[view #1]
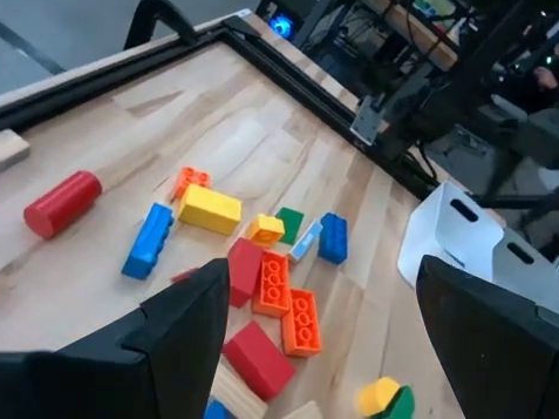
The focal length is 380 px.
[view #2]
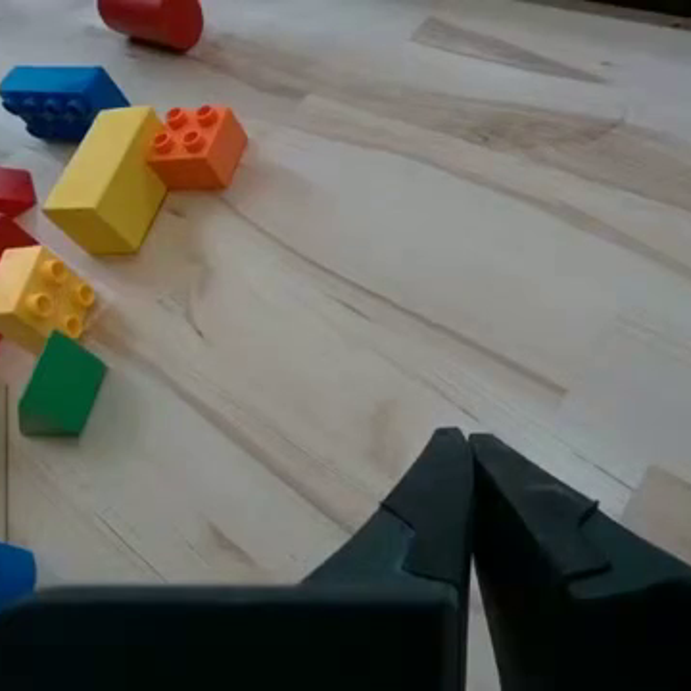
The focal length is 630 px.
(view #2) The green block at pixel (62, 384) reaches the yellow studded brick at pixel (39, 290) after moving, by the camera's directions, 0.7 in left, 1.4 in up and 0.6 in forward.
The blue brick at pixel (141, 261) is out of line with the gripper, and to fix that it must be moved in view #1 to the right.
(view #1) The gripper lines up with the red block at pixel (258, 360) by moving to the left.
